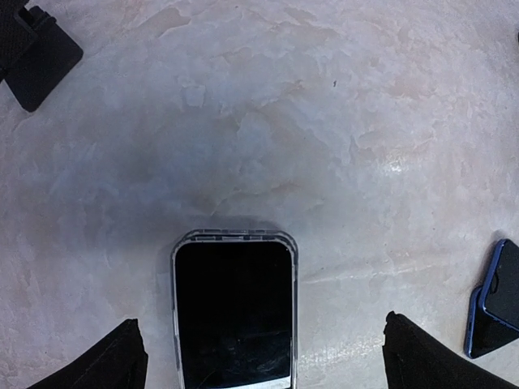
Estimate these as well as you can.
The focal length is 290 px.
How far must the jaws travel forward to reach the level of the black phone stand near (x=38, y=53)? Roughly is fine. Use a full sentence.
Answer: Along where the gripper points, the separation between its tips and the black phone stand near (x=38, y=53) is 13 cm.
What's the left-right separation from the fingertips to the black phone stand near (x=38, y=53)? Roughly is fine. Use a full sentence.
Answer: For the fingers to line up with the black phone stand near (x=38, y=53), the hand should shift 18 cm to the left.
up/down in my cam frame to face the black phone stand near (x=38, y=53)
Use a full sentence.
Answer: In this camera frame, the fingers aim at the black phone stand near (x=38, y=53) once they move up.
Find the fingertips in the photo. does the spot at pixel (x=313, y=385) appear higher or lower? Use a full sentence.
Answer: In the photo, the spot at pixel (x=313, y=385) appears lower than the fingertips.
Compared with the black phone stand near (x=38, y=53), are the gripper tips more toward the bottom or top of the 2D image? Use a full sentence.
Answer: The gripper tips are closer to the bottom edge than the black phone stand near (x=38, y=53).
